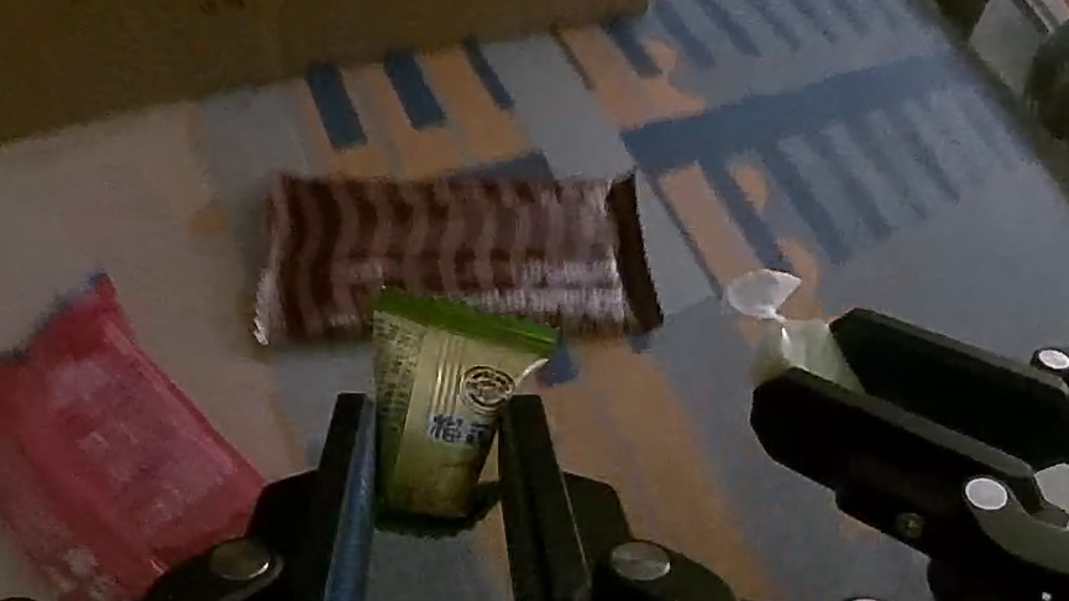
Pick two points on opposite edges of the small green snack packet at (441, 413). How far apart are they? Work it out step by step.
True size ≈ 3.5 cm
Edges: (417, 512), (469, 307)
Size in the image = √((469 - 417)² + (512 - 307)²) = 211 px
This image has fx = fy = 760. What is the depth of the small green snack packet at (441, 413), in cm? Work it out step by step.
Depth = focal length × true size / size in the image = 760 × 3.5 / 211 = 12.6 cm
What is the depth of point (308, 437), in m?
0.16
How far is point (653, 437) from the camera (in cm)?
17.0
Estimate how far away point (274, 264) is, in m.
0.18
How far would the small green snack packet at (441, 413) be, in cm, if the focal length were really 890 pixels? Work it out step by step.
Depth = focal length × true size / size in the image = 890 × 3.5 / 211 = 14.8 cm
